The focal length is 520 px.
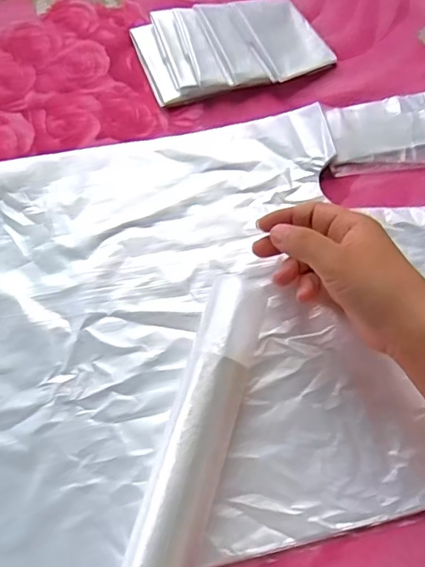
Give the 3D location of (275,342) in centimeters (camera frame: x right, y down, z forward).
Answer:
(4.4, 4.1, 36.2)

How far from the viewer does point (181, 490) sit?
294 mm

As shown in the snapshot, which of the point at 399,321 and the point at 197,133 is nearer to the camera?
the point at 399,321

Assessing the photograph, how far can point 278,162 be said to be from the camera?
41.2cm

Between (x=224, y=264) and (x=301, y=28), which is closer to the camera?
(x=224, y=264)

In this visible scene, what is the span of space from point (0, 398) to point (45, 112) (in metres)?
0.231

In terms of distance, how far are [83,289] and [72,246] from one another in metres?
0.035

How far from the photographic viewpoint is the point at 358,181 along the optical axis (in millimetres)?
410

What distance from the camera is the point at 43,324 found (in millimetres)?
361

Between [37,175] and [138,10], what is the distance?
187mm

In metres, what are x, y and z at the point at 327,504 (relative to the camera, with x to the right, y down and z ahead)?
(0.073, 0.139, 0.324)

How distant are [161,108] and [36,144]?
104 mm

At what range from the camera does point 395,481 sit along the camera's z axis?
0.327m

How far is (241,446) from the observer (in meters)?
0.337

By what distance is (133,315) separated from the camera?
367mm

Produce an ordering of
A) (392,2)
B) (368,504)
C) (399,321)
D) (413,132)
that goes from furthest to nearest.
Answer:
(392,2) > (413,132) > (368,504) > (399,321)

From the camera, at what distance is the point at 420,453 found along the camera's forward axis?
0.332m

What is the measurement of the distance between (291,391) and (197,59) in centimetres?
27.9

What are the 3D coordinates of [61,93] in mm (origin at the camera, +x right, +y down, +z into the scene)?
(-125, -157, 441)

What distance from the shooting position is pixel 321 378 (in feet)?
1.164

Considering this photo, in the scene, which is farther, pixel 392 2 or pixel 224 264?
pixel 392 2

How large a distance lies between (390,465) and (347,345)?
0.271 ft

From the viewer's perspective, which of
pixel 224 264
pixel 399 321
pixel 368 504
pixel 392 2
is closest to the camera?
pixel 399 321
